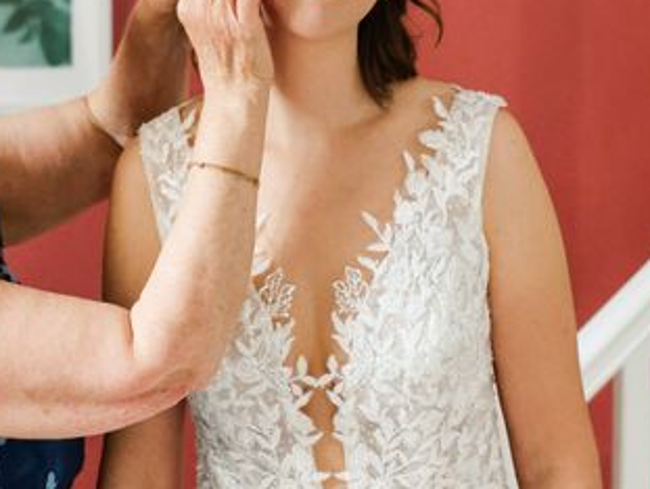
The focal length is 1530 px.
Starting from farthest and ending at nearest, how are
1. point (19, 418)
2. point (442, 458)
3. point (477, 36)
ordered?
point (477, 36)
point (442, 458)
point (19, 418)

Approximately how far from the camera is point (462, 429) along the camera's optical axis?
5.26 feet

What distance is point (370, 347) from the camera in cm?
156

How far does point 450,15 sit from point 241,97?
57.3 inches

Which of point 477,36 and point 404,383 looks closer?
point 404,383

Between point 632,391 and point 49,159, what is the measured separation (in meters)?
0.88

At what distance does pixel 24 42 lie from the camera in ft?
8.20

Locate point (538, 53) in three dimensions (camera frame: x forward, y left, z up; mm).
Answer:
(2849, -390, 351)

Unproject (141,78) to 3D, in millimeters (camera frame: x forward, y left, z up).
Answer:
(1784, 215, 195)

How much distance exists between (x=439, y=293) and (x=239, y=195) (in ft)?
0.95

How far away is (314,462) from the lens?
62.6 inches

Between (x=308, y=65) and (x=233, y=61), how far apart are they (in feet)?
0.73

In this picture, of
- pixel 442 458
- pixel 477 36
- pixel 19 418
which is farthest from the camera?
pixel 477 36

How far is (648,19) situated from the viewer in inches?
115

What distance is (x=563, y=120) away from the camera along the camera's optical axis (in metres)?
2.88

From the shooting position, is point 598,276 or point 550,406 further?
point 598,276

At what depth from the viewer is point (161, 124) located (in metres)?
1.66

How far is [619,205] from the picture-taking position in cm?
294

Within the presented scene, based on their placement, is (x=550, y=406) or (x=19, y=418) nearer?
(x=19, y=418)

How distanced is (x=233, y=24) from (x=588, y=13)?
62.0 inches

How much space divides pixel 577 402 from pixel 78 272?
47.3 inches

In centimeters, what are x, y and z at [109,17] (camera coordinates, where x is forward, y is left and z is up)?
(253, 36, 38)

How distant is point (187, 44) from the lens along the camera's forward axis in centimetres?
181
